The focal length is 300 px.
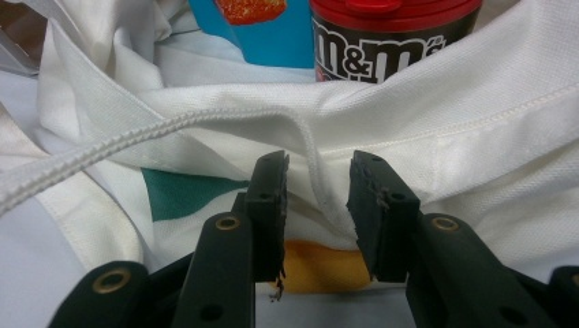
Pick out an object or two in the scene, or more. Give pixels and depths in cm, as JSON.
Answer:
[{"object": "blue snack pouch", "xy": [251, 33], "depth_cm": 18.3}, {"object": "white tote bag", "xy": [479, 103], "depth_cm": 9.8}]

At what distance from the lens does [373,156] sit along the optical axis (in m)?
0.09

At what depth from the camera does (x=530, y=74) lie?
91 millimetres

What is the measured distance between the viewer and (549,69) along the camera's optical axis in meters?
0.09

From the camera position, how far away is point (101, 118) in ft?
0.39

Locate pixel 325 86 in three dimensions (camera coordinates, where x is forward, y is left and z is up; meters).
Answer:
(0.111, -0.014, 0.029)

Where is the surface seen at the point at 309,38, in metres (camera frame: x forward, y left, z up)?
(0.172, -0.012, 0.073)

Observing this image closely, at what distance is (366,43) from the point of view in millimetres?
103

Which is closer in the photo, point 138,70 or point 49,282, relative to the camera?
point 49,282

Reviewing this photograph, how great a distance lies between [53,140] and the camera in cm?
18.1

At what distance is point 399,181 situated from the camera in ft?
0.25

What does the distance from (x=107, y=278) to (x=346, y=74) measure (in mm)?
101

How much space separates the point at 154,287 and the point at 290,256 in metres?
0.06

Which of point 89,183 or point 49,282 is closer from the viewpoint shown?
point 49,282

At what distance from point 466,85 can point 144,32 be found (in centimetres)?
20.3

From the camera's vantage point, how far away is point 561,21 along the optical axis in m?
0.09

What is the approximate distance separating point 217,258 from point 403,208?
43 millimetres

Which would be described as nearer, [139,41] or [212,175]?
[212,175]
